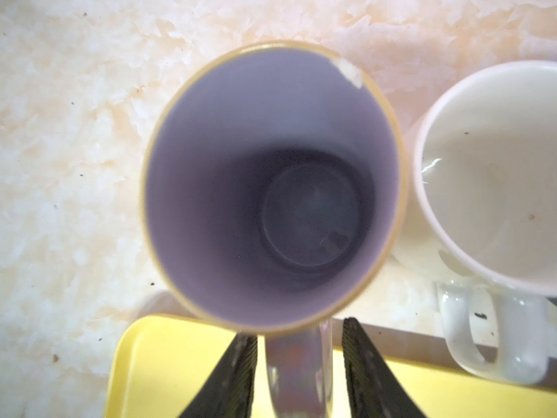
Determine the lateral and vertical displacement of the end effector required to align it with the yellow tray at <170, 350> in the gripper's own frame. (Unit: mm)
The gripper should go 99 mm left and 95 mm down.

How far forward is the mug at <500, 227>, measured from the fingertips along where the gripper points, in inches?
Estimated 2.8 in.

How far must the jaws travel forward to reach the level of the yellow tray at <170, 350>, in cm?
5.3 cm or so.

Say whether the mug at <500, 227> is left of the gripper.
no

